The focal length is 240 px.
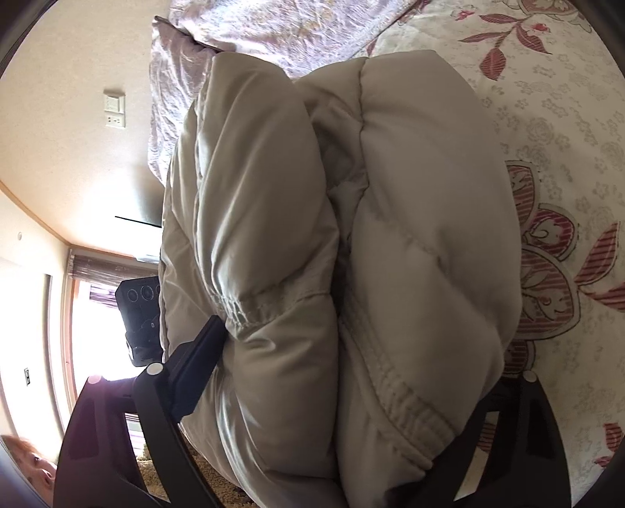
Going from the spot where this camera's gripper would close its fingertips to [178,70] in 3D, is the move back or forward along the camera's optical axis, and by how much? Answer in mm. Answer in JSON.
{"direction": "forward", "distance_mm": 168}

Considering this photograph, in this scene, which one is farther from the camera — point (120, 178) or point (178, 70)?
point (120, 178)

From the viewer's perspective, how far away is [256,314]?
2.78 inches

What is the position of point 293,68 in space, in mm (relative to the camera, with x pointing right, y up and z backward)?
(-27, 268, -272)

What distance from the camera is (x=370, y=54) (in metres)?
0.186

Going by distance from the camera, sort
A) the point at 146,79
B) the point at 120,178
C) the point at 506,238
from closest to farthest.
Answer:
the point at 506,238
the point at 146,79
the point at 120,178

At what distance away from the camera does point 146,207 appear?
107.2 cm

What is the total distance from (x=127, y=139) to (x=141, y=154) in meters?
0.106

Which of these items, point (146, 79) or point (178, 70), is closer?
point (178, 70)

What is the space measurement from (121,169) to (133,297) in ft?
3.095

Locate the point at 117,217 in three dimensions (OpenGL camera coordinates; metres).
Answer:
(-1.030, 0.195, -0.960)

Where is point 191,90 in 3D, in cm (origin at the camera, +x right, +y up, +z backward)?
(-22.6, 30.7, -33.2)

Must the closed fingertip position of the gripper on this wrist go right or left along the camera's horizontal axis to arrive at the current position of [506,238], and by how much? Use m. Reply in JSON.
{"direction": "right", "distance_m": 0.054}

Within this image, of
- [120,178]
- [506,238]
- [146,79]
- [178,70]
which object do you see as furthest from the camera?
[120,178]

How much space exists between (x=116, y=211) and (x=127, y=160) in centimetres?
53.9

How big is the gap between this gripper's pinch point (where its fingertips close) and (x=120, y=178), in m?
1.257

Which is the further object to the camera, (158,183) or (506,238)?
(158,183)

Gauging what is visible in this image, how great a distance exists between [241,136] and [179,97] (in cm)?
47.0

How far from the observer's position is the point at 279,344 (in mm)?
65

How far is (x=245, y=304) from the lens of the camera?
0.071 metres

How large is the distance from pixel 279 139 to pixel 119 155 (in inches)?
42.43

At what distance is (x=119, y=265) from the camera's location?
2696 mm

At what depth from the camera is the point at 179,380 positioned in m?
0.069

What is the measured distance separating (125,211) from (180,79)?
3.851 ft

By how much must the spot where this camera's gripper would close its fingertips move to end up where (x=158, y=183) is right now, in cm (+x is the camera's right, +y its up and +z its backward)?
(-73.3, 37.2, -81.2)

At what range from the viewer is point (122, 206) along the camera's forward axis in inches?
43.10

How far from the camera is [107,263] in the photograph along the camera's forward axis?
2549 millimetres
